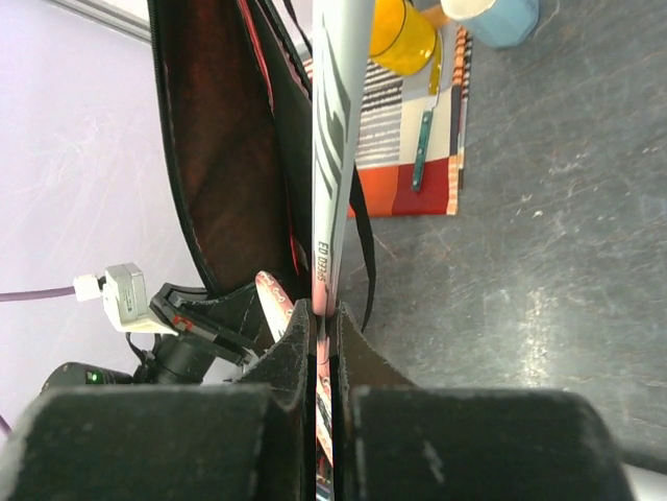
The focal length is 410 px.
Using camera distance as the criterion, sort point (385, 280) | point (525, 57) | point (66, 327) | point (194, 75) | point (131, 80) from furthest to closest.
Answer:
point (131, 80) > point (66, 327) > point (385, 280) > point (525, 57) > point (194, 75)

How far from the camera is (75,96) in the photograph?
730mm

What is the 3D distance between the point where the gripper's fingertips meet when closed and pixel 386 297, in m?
0.49

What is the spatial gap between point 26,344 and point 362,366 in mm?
809

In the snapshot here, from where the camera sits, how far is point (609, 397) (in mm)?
420

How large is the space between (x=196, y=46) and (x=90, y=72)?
0.60 meters

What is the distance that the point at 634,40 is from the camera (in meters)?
0.42

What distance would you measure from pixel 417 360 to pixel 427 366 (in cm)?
1.8

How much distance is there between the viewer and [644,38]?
1.368 feet

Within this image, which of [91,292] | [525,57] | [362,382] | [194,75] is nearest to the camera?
[362,382]

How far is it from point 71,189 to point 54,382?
1.687 ft

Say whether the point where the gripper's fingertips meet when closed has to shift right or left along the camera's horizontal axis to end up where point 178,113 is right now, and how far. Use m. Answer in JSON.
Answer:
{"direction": "left", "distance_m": 0.112}

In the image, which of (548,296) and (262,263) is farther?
(548,296)

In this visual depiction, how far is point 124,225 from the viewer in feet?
2.60

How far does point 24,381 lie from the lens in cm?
68.6

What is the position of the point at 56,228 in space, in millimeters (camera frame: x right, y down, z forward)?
(-486, -41, 713)

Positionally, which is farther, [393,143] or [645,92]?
[393,143]

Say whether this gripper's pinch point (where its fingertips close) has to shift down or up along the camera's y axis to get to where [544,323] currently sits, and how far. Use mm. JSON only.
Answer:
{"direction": "down", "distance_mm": 62}

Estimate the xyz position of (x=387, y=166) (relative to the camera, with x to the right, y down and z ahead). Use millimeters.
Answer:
(88, -134, 642)

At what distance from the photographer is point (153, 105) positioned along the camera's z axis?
0.83 meters

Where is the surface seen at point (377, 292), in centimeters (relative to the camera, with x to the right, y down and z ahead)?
(7.3, 6.5, 64.4)

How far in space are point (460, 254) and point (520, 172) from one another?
12.7 cm

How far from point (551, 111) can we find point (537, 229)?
0.460 feet

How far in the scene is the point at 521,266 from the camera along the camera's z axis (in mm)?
492

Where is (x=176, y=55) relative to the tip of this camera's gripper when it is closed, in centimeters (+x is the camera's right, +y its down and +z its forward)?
(-10.7, -15.8, 13.4)

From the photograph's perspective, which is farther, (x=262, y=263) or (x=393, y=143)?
(x=393, y=143)

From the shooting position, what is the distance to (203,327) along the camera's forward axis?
380 millimetres
